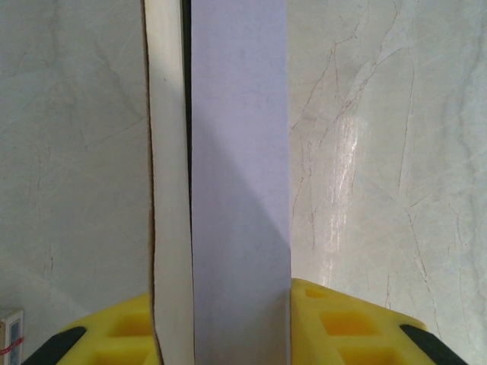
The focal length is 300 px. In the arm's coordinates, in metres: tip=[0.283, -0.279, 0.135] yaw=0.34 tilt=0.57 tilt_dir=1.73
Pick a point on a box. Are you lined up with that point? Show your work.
Box: at (12, 338)
Spot straight below the gripper: (241, 296)
Offset right in the image ≈ -0.126 m
Offset up in the image ≈ -0.049 m
Image right, in the arm's axes = (cos(yaw), sin(yaw)) = (cos(0.34), sin(0.34)) = (0.943, 0.333)
Image up, in the arm's axes = (-sin(yaw), cos(yaw)) = (-0.333, 0.943)
Move = offset right × image right + offset up × image up = -0.126 × (0.943, 0.333) + (-0.049) × (-0.333, 0.943) = (-0.103, -0.088) m
New position = tip + move = (0.283, -0.279) + (-0.103, -0.088) = (0.180, -0.367) m
Distance to move = √((-0.103)² + (-0.088)²) = 0.135 m
Lined up (within 0.02 m)? 0.135 ≥ 0.02, so no
